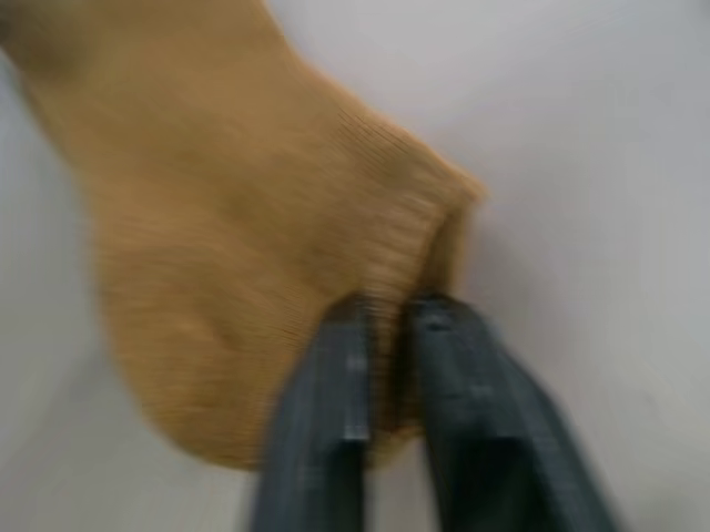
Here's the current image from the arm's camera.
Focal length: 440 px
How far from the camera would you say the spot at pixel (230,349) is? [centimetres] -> approx. 9.7 centimetres
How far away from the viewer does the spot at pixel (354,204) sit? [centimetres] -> approx. 10.1 centimetres
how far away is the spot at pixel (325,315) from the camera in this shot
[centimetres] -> approx. 8.6 centimetres
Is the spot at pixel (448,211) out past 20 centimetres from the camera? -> no
